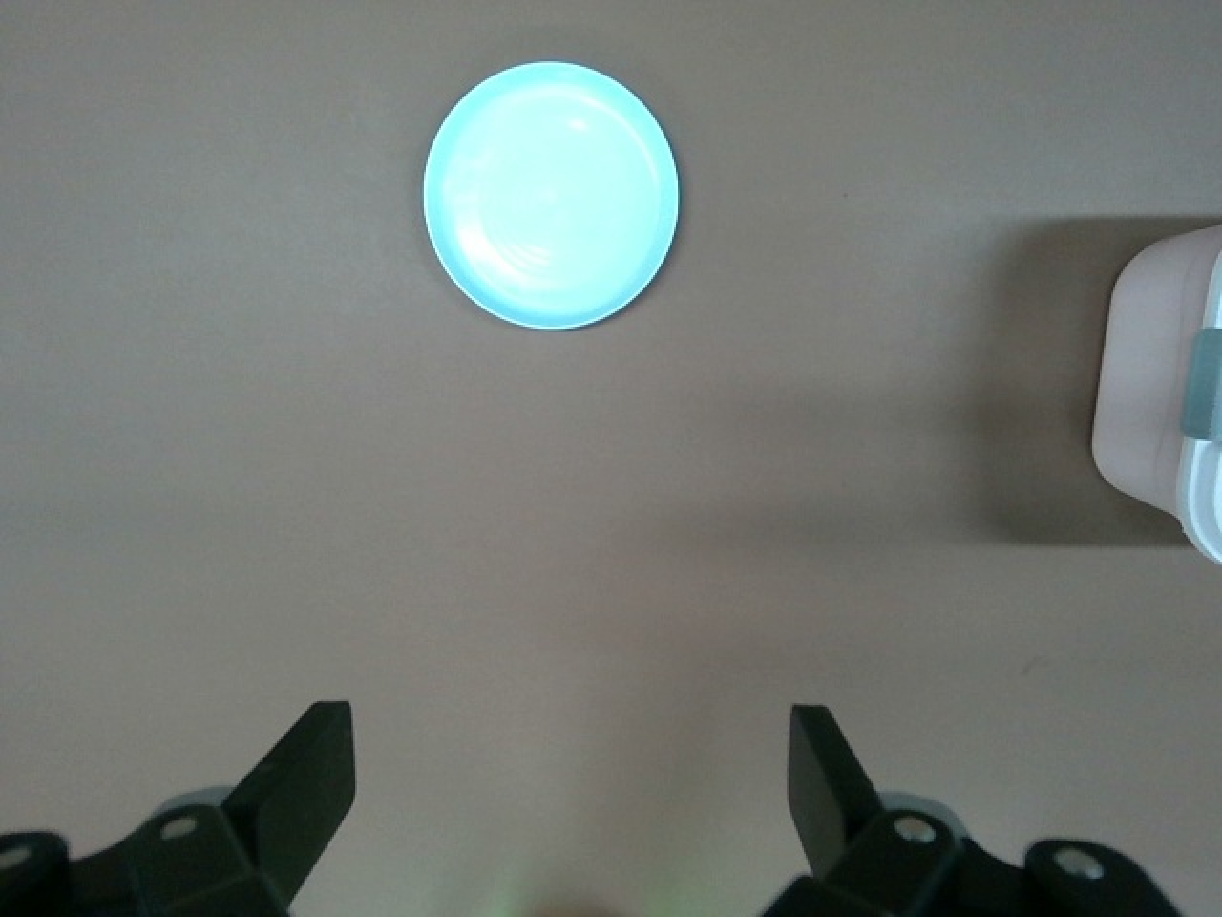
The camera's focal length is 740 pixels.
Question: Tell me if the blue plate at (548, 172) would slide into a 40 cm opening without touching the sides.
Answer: Yes

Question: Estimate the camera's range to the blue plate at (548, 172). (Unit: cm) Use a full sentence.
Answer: From where the picture was taken, the blue plate at (548, 172) is about 54.6 cm away.

